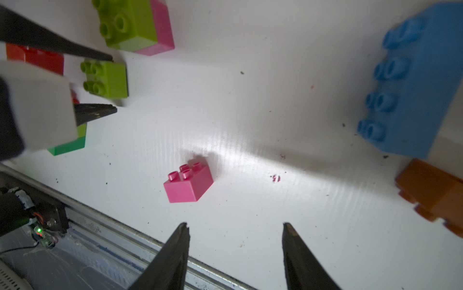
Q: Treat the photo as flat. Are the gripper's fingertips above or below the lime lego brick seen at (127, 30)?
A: below
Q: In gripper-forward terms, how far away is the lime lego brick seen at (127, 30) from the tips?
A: around 0.069 metres
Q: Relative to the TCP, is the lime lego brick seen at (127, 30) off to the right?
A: no
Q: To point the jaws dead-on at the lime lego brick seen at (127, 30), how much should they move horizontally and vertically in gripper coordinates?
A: 0.074 metres to the left; 0.102 metres up
